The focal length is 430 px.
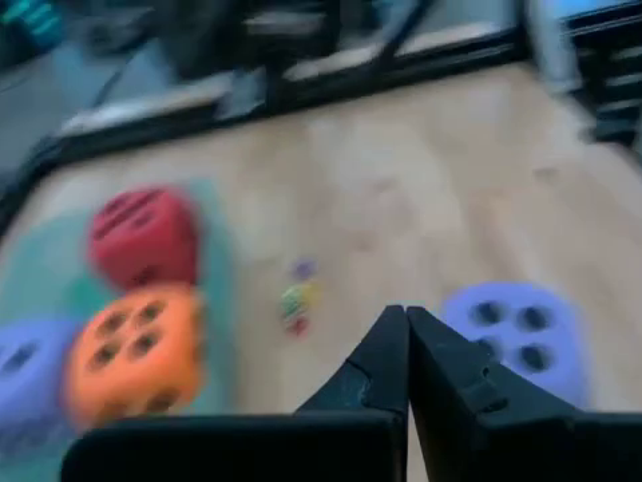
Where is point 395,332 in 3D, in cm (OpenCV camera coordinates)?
(1.5, 1.9, 8.7)

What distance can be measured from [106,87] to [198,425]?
349.9 centimetres

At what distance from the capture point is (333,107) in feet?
1.976

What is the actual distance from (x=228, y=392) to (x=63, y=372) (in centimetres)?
10.7

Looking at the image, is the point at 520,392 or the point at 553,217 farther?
the point at 553,217

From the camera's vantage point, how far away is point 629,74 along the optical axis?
1.989 ft

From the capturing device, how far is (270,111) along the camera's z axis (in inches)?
24.34

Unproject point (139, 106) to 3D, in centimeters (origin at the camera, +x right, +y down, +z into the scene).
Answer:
(-28.1, -21.0, 70.9)

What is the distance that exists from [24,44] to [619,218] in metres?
4.289

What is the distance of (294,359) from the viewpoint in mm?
340

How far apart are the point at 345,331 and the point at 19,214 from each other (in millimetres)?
476

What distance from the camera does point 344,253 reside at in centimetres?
40.6

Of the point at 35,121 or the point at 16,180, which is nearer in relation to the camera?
the point at 16,180

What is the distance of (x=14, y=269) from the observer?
0.417m

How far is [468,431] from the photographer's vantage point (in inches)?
2.29

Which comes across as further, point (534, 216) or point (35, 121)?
point (35, 121)

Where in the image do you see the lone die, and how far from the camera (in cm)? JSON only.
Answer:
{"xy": [511, 334], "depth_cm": 22.6}

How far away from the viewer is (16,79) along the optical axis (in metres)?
3.506
